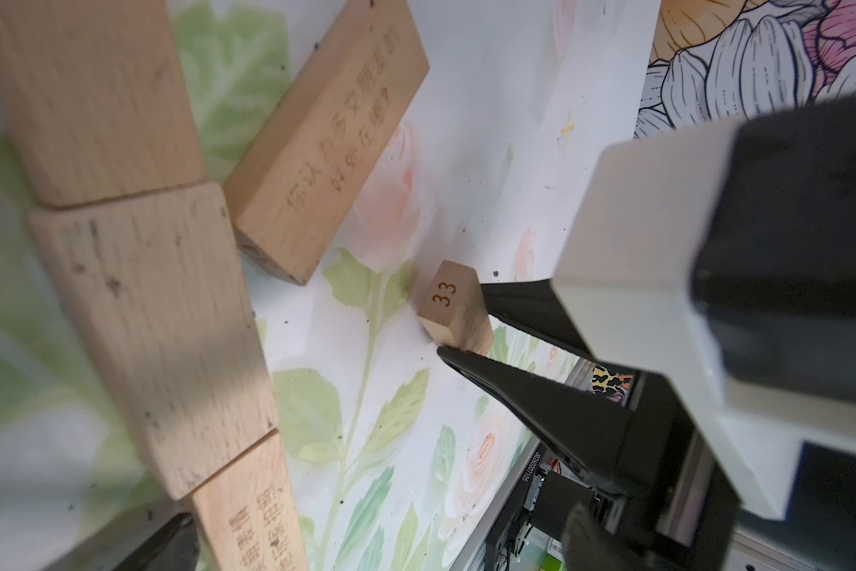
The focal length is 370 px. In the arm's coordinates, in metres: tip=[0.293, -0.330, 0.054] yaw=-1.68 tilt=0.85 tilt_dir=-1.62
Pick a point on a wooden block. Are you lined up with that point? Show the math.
Wooden block: pixel (152, 336)
Going straight down, the gripper lands at: (280, 447)
Gap right in the image ~ -0.031 m
Gap up in the image ~ 0.054 m
Image right, in the arm's axes = (cos(yaw), sin(yaw)) = (cos(-1.68), sin(-1.68)) = (-0.109, -0.994)
Image up, in the arm's axes = (-sin(yaw), cos(yaw)) = (0.994, -0.109)
Move = gap right * image right + gap up * image up = -0.031 * (-0.109, -0.994) + 0.054 * (0.994, -0.109) = (0.057, 0.025) m
New position = tip + move = (0.293, -0.330) + (0.057, 0.025) = (0.350, -0.305) m
Length of the move = sqrt(0.057**2 + 0.025**2) = 0.062 m
Lined up (within 0.02 m)? 0.062 >= 0.02, so no
